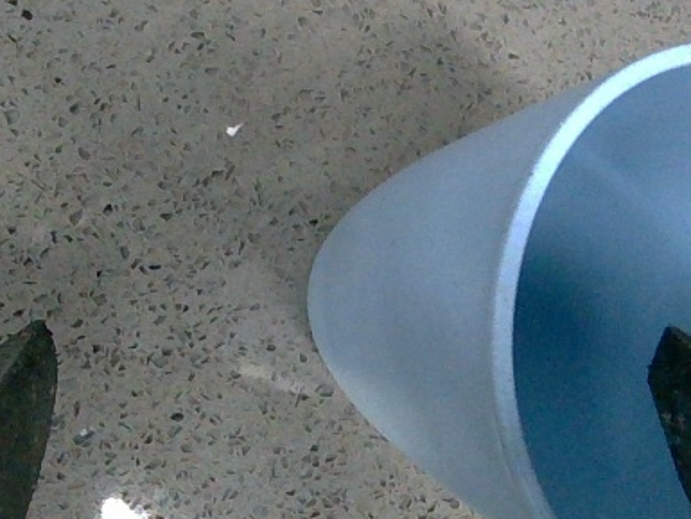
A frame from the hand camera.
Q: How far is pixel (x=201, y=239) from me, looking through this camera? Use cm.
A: 17.5 centimetres
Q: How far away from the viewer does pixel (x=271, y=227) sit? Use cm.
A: 18.2 centimetres
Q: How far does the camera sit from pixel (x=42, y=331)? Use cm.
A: 9.5 centimetres
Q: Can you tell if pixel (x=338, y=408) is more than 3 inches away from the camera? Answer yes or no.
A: Yes
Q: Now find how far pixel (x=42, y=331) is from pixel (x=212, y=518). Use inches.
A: 3.8 inches
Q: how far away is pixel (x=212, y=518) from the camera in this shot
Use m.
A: 0.175 metres
